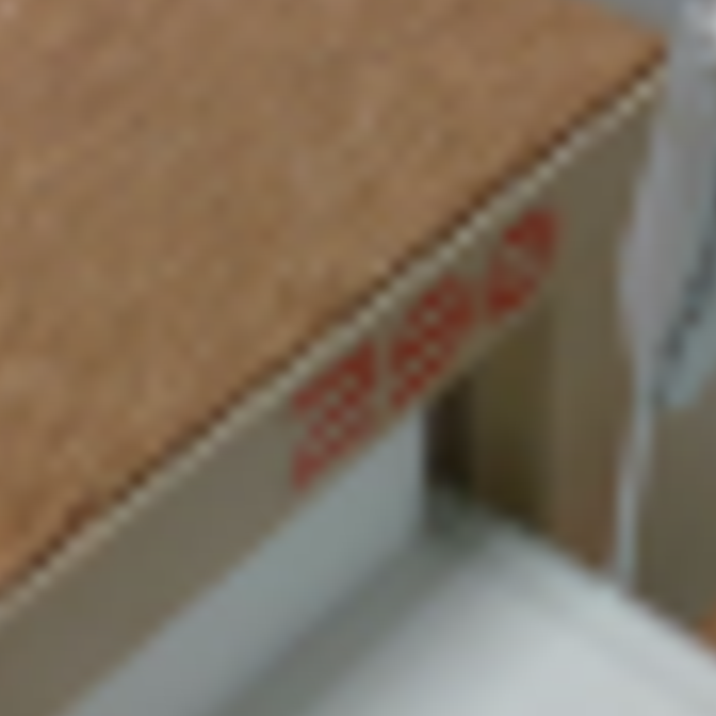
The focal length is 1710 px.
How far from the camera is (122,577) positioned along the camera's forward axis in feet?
0.92

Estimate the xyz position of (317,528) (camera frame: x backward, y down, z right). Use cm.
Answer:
(-36.3, 3.6, -0.9)

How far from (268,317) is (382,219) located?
3.2 centimetres

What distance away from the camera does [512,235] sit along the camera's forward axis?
0.34 meters

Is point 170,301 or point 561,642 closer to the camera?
point 170,301

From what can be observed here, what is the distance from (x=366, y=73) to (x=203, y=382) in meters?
0.09

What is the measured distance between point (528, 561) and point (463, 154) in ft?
0.37

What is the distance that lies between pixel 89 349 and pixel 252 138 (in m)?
0.06

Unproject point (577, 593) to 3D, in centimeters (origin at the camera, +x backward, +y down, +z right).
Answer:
(-39.3, 5.4, 5.0)

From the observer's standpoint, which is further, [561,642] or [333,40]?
[561,642]

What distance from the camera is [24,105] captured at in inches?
13.38

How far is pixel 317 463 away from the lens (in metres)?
0.32

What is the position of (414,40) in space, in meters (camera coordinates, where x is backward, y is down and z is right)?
(-0.354, -0.066, 0.012)

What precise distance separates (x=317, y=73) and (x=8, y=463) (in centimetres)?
11.4

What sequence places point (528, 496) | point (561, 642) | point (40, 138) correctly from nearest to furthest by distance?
1. point (40, 138)
2. point (561, 642)
3. point (528, 496)

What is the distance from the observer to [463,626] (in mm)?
385

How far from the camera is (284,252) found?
0.31 metres

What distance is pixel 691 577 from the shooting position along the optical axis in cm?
56.3

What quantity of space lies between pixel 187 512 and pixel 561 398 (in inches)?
5.52

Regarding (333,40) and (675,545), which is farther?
(675,545)

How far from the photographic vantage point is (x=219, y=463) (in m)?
0.29

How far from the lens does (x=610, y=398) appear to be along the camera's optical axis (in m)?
0.42

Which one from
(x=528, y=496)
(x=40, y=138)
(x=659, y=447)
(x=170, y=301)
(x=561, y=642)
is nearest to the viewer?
(x=170, y=301)
